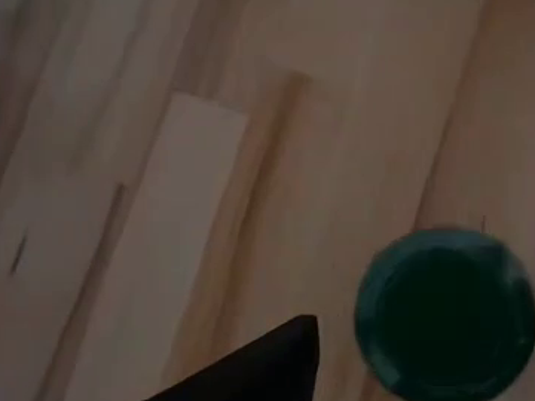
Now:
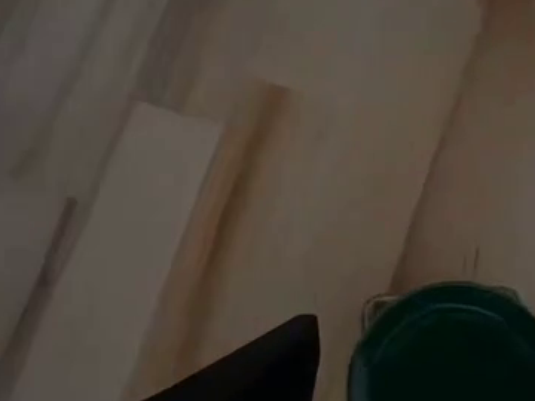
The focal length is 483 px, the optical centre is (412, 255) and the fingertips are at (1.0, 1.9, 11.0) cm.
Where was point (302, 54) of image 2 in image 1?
[320, 43]
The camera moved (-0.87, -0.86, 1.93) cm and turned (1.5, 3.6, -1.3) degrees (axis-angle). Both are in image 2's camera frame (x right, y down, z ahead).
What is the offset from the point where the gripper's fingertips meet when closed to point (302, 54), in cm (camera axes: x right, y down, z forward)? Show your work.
Match in image 1: (320, 43)
Lens distortion: small
Corrected for the turn = (320, 43) rotated by (-1.5, -3.6, 1.3) degrees = (294, 53)
Parallax in x = 294 - 302 = -8 px, too small to triangulate
Depth ~ 21.7 cm
Right of the camera = (x - centre x) * depth / focal length = (302 - 412) * 21.7 / 483 = -4.9 cm
Down from the camera = (y - centre y) * depth / focal length = (54 - 255) * 21.7 / 483 = -9.0 cm
From the fingertips = (right, down, depth) - fingertips = (-4.9, -9.0, 21.7) - (1.0, 1.9, 11.0) = (-5.9, -10.9, 10.7) cm
Between the fingers? no
